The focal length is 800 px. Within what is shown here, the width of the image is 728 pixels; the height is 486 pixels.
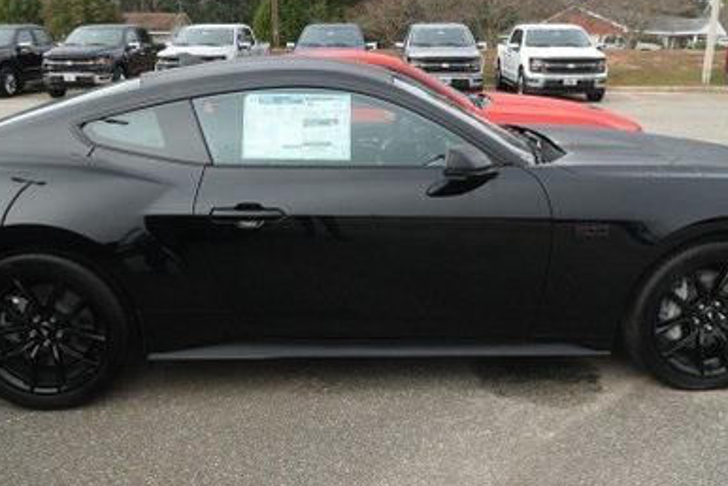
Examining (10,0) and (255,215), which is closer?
(255,215)

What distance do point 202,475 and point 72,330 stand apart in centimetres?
91

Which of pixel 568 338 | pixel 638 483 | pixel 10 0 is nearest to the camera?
pixel 638 483

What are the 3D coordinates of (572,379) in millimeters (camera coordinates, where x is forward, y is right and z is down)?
(3787, 965, 634)

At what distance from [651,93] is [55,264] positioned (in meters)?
20.0

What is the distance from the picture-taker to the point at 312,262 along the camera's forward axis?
11.0 ft

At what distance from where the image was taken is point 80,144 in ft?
11.1

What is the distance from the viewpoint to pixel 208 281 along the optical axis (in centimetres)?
335

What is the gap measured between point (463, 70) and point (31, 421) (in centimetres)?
1423

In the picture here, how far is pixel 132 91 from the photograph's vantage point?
11.5 feet

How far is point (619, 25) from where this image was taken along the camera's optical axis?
49.0m

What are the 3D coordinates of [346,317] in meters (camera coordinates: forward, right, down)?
(3.45, -0.08, 0.32)

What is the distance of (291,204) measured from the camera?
329 cm

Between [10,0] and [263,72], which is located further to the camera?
[10,0]

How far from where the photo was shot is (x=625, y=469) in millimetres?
3059

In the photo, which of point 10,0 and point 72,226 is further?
point 10,0

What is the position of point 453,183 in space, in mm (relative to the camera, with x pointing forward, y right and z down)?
(3374, 374, -251)

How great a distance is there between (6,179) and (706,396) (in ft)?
10.4

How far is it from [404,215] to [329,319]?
559 mm

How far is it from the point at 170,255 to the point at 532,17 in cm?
3685

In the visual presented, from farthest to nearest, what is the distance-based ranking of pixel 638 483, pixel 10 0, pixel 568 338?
pixel 10 0
pixel 568 338
pixel 638 483

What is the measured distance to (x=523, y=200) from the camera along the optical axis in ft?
11.1

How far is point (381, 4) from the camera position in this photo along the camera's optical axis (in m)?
39.3
